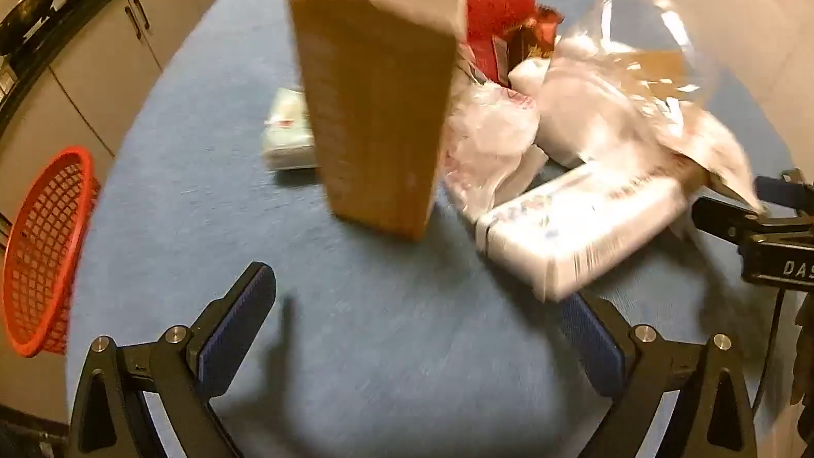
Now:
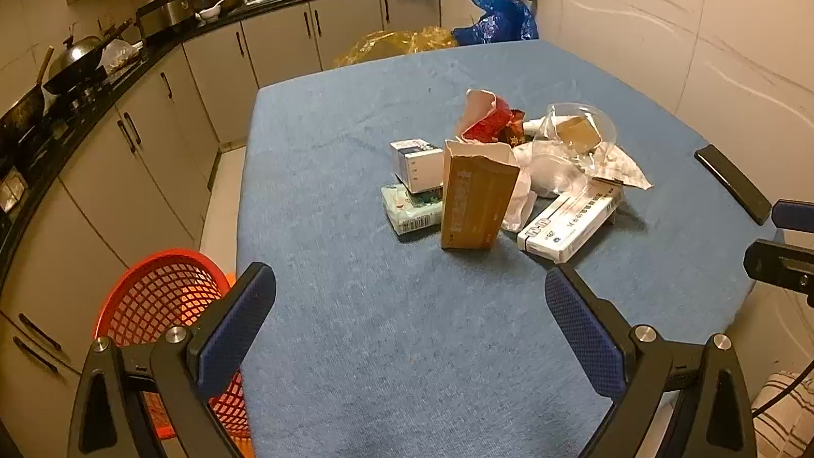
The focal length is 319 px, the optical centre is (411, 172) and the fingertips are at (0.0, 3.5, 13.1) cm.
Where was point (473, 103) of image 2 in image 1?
out of view
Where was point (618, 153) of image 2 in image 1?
[719, 128]
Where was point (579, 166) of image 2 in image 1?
[644, 114]
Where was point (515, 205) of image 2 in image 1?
[490, 169]
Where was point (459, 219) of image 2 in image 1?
[340, 163]
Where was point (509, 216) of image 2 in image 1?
[472, 188]
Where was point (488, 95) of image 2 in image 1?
out of view
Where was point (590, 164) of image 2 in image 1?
[669, 122]
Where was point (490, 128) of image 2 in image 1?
[488, 15]
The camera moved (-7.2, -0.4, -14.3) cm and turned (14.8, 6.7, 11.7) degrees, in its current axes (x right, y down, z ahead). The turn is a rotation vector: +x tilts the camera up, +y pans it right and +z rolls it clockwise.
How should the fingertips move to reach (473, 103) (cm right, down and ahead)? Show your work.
Match in image 1: out of view, so can't triangulate
Estimated depth ~ 27.7 cm
Right of the camera ~ 5.6 cm
Down from the camera ~ -6.2 cm
Offset = (right, down, depth) - fingertips = (5.6, -6.2, 27.7) - (0.0, 3.5, 13.1) = (5.6, -9.7, 14.6) cm
Would closing now pinch that exact spot? no
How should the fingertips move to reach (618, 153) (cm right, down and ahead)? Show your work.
Match in image 1: (719, 128)
Lens distortion: too large to triangulate
Estimated depth ~ 26.3 cm
Right of the camera ~ 20.3 cm
Down from the camera ~ -1.9 cm
Offset = (right, down, depth) - fingertips = (20.3, -1.9, 26.3) - (0.0, 3.5, 13.1) = (20.3, -5.4, 13.2) cm
Would closing now pinch that exact spot? no
